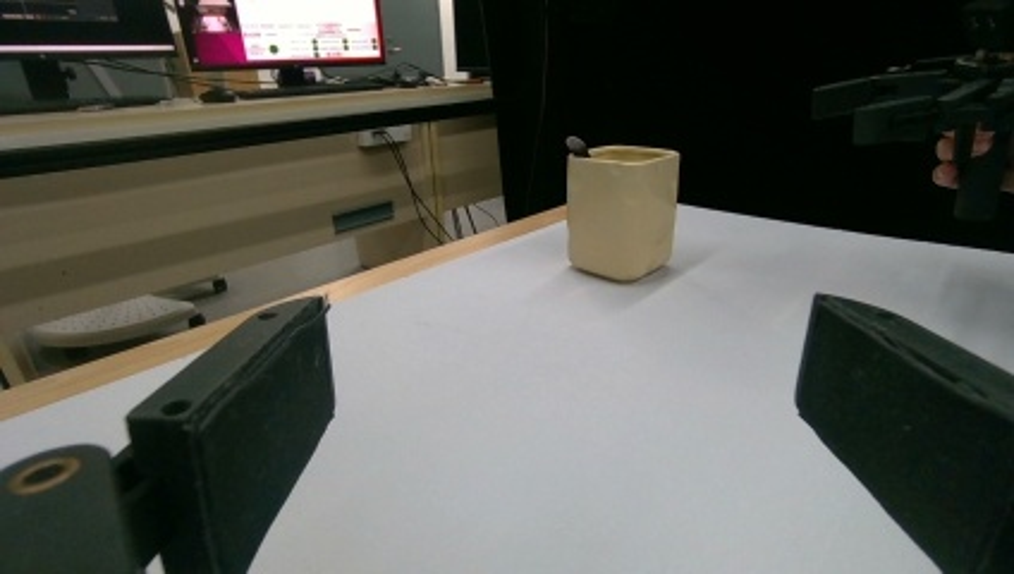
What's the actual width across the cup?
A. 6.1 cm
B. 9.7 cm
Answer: B
